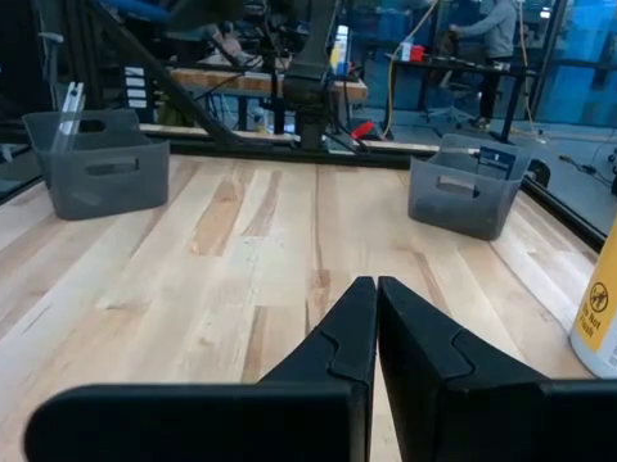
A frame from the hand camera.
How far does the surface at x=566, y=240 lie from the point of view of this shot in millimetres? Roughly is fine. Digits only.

521

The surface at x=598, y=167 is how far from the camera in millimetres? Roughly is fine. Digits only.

3851

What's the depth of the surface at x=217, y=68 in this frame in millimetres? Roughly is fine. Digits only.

1847

